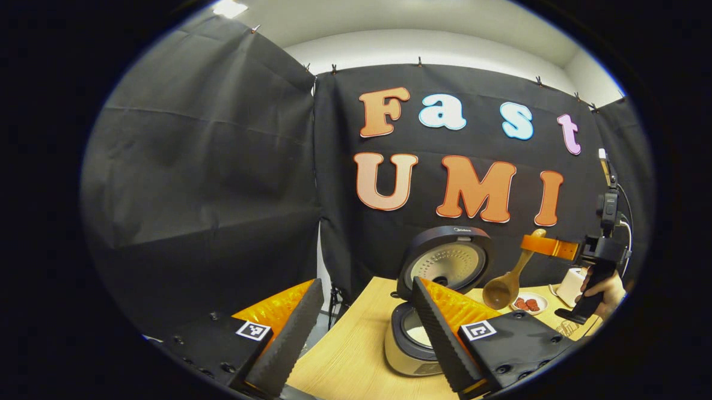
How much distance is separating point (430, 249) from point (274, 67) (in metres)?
0.945

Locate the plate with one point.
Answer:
(529, 303)

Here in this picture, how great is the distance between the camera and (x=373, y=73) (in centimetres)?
79.7

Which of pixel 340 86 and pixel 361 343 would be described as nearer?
pixel 361 343

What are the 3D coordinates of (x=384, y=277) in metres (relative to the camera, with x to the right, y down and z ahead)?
(0.144, 0.454, 0.912)

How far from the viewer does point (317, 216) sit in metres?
1.023

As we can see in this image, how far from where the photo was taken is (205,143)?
425mm

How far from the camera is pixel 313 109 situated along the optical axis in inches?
35.84

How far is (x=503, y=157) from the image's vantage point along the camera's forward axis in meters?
0.650

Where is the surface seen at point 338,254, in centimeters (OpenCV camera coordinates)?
(-10.2, 34.8, 104.2)

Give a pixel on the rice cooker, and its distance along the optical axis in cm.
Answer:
(409, 340), 27.1 cm

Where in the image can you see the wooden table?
(347, 358)

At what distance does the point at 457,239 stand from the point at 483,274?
0.163 m

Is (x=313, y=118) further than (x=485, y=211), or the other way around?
(x=313, y=118)

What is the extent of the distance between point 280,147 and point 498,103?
104.3 cm

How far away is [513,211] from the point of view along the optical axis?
2.135 ft

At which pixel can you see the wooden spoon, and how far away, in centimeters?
(506, 283), 24.7 centimeters

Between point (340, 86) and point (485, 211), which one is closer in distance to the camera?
point (485, 211)

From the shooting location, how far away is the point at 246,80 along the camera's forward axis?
49.0 centimetres

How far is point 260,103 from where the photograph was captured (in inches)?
23.27

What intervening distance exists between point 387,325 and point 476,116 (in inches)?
40.22
